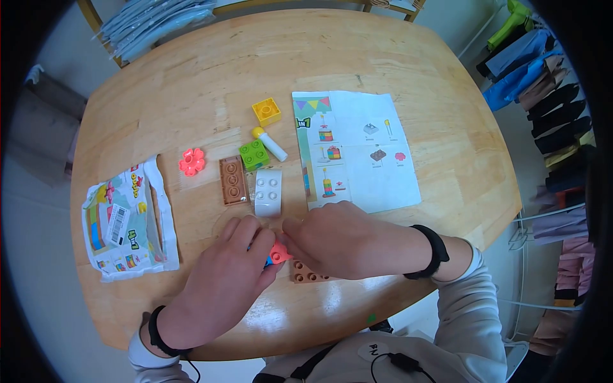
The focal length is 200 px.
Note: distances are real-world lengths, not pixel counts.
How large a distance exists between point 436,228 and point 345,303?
190mm

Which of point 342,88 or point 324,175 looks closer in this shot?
point 324,175

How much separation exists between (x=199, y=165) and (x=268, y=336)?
10.08 inches

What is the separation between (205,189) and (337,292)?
8.88 inches

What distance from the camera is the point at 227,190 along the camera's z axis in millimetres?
241

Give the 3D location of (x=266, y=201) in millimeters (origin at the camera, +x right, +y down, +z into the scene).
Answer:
(-43, 4, 232)

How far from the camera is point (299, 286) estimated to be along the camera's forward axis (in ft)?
0.769

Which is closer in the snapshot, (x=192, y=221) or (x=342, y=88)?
(x=192, y=221)

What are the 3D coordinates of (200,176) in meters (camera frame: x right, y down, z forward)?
(-0.143, -0.030, 0.247)

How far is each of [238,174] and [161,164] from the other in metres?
0.140

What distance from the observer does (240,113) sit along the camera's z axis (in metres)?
0.270

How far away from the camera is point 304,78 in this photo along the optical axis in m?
0.290

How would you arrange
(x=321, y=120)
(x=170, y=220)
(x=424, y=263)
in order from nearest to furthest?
(x=424, y=263), (x=170, y=220), (x=321, y=120)

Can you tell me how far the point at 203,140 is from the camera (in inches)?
10.17

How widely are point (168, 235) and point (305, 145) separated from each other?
0.235 meters

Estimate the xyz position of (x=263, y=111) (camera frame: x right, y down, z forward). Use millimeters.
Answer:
(-55, -122, 253)

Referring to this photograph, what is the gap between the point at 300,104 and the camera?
27.6cm

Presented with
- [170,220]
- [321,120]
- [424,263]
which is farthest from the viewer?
[321,120]

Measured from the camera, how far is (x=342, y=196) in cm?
26.1

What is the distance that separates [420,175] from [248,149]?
0.869 feet

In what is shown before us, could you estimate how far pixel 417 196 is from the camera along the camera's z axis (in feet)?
0.888

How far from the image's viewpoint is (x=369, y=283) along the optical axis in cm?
24.1
